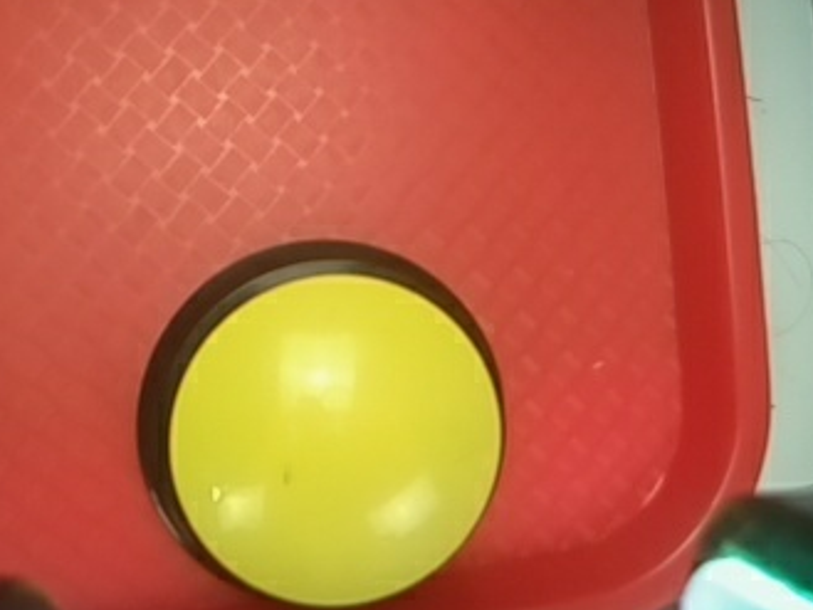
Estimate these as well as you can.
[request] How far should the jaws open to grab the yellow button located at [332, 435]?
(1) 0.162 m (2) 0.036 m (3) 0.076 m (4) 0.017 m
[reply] 3
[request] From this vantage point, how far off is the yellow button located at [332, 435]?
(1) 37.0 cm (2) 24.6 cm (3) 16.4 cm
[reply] 3
